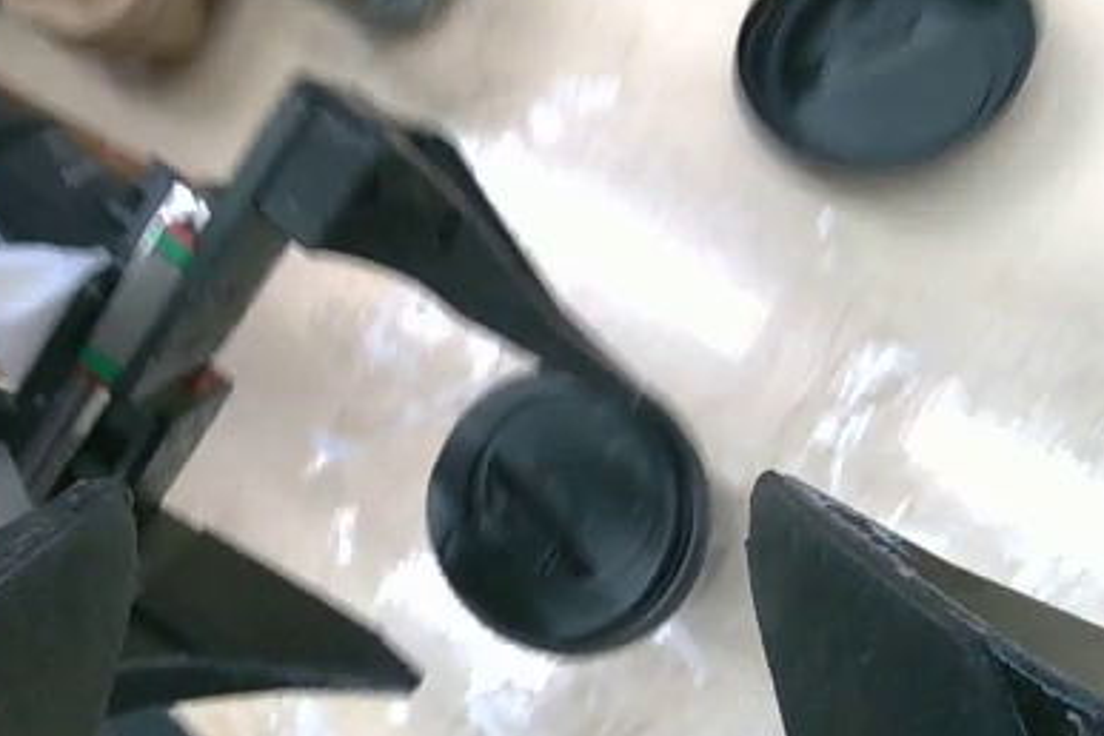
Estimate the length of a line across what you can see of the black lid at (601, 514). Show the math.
True span: about 8.7 cm
Opposite edges: (429, 514), (708, 514)
Span in the image = 708 - 429 = 279 px
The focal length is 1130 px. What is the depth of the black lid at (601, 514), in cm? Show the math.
Depth = focal length * true span / span in the image = 1130 * 8.7 / 279 = 35.2 cm
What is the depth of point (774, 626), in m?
0.136
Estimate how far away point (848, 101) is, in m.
0.402
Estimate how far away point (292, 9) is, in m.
0.561
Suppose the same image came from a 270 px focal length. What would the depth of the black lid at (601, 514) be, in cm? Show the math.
Depth = focal length * true span / span in the image = 270 * 8.7 / 279 = 8.4 cm
